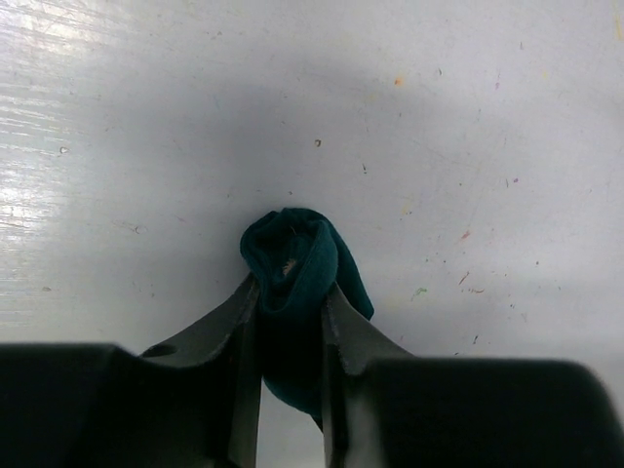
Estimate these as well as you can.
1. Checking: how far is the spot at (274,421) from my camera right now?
0.20 m from the camera.
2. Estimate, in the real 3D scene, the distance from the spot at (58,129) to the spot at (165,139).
Somewhere around 0.03 m.
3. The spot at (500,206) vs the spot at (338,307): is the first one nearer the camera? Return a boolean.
False
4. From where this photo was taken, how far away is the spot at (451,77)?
Looks like 0.17 m.
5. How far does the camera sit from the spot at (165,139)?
Looks like 0.13 m.
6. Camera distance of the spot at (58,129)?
0.12 m or so.
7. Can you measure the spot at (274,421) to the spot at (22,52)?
Straight line: 0.18 m.
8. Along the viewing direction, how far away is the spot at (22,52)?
I'd estimate 0.11 m.
